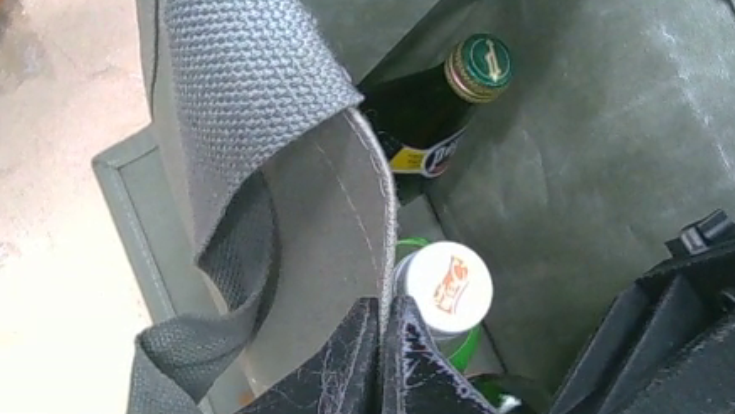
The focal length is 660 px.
> For alignment with the green cap, what lateral step should the arm take (cm)? A rough figure will do. Use signs: + is right.
3
> how far forward must the claw go to be level with the green cap
(Unit: cm) A rough figure will do.
15
> How deep is the bottle at (444, 276) relative to the fingertips, in the gripper's pointing direction (cm)? A rough figure will do.
4
> In the photo, does the bottle at (444, 276) appear to the left of the hand?
no
